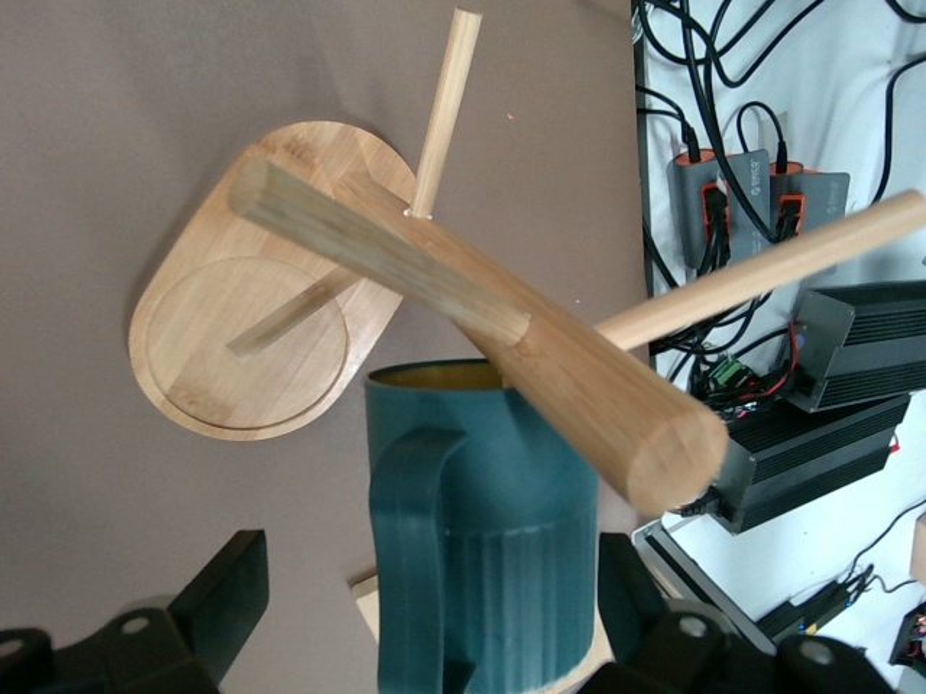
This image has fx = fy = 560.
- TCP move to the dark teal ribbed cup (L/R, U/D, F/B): right: 1.5 cm, up: 1.8 cm, back: 0.6 cm
